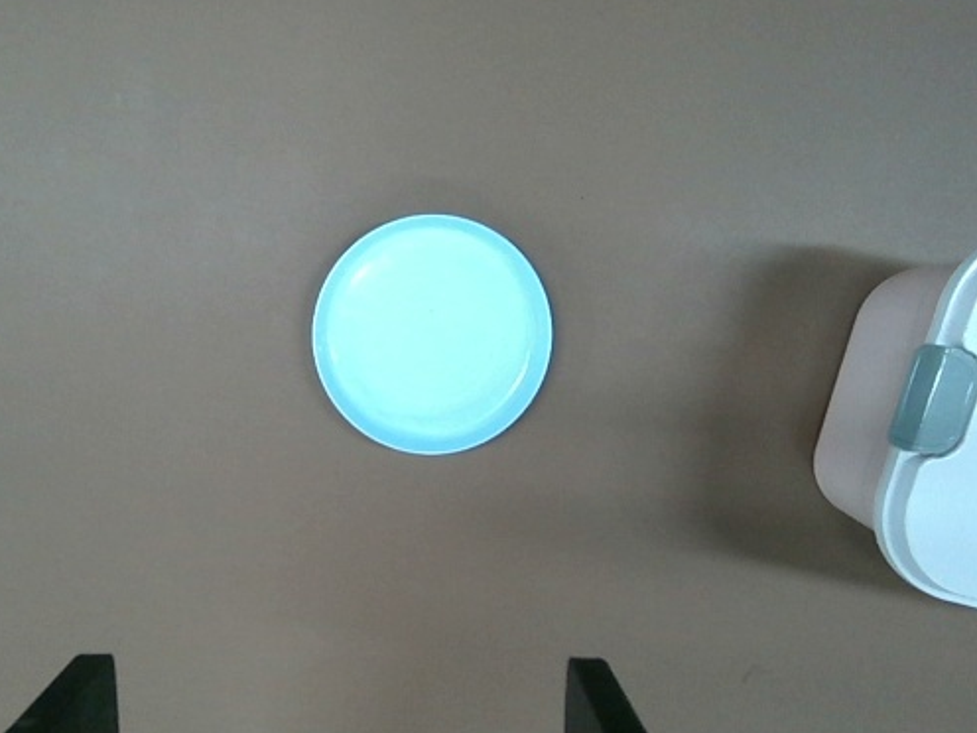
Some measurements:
Q: How broad is the light blue plate?
1) 2.0 inches
2) 3.8 inches
3) 14.0 inches
4) 7.3 inches
A: 4
Q: Which object has the greater depth, the white lidded box or the light blue plate?
1) the light blue plate
2) the white lidded box
A: 1
